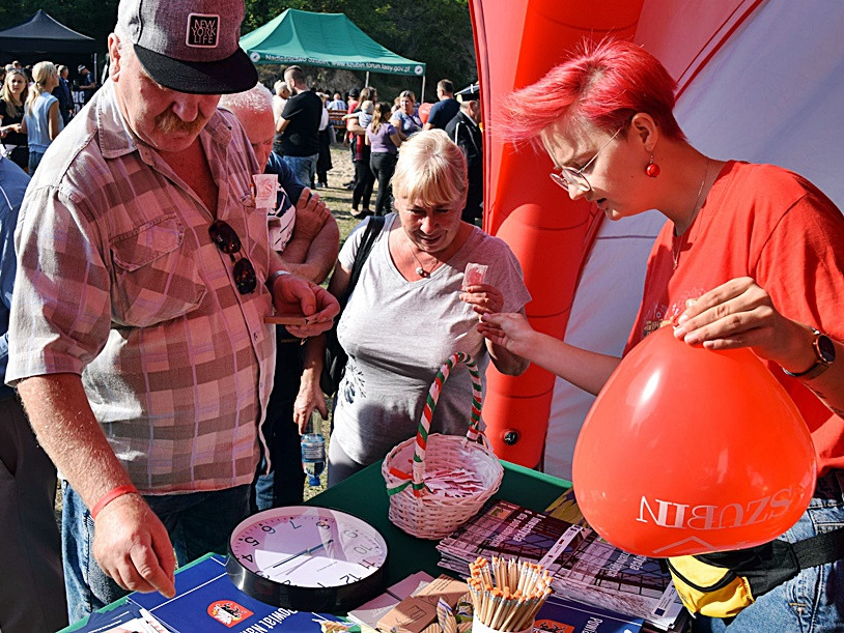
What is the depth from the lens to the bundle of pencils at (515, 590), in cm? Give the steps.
Opposite edges: (468, 589), (552, 589)
True size across the view: about 14.5 cm
Size in the image = 552 - 468 = 84 px
Focal length: about 850 px
Distance = focal length * true size / size in the image = 850 * 14.5 / 84 = 146.7 cm
